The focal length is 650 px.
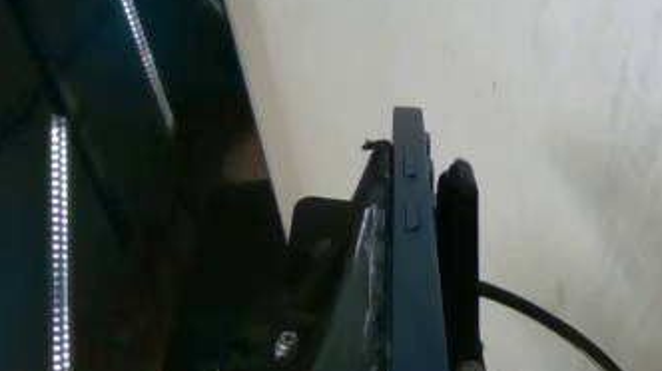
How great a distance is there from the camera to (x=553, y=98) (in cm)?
40.3

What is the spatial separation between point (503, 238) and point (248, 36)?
24.1 centimetres

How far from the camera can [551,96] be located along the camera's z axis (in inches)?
15.83

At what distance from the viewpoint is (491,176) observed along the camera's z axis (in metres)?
0.448

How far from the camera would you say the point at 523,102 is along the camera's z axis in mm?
406

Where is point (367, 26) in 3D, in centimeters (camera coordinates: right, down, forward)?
(2.3, -9.4, 38.2)

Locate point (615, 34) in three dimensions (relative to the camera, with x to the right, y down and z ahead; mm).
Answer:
(174, -92, 370)

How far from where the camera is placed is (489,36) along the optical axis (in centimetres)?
37.9

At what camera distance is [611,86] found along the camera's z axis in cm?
39.4

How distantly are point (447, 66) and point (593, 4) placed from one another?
3.74 inches

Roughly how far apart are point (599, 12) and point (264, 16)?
0.199 metres

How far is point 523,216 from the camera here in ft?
1.540

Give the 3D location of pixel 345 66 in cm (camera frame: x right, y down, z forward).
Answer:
(1.0, -7.3, 40.0)

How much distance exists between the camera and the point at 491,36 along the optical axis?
37.9 cm

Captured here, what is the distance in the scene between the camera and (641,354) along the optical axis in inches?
22.35

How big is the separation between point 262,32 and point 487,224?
21.8 centimetres

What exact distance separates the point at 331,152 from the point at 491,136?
0.108 meters
